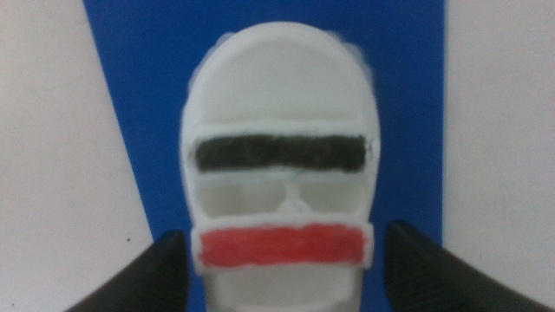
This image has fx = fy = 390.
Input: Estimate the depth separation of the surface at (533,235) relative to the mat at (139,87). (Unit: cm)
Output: 2.0
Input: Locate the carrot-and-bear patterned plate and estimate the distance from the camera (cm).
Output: carrot-and-bear patterned plate not visible
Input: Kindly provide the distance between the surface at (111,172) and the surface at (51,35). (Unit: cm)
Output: 4.6
